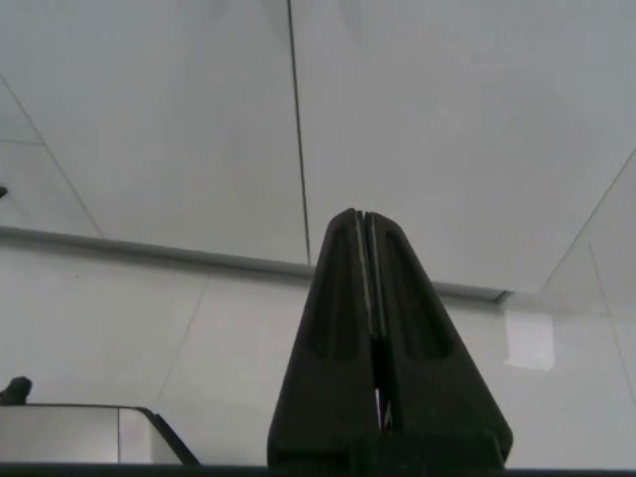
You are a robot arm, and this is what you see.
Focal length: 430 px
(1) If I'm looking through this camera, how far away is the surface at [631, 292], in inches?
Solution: 33.1 in
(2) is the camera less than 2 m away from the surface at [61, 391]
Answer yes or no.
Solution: yes
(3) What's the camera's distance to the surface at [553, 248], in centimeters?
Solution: 68.2 cm
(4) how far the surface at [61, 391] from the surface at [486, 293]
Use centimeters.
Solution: 78.8 cm
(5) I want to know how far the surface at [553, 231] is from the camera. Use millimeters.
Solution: 662 mm
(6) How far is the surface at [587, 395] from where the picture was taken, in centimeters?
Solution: 71.6 cm
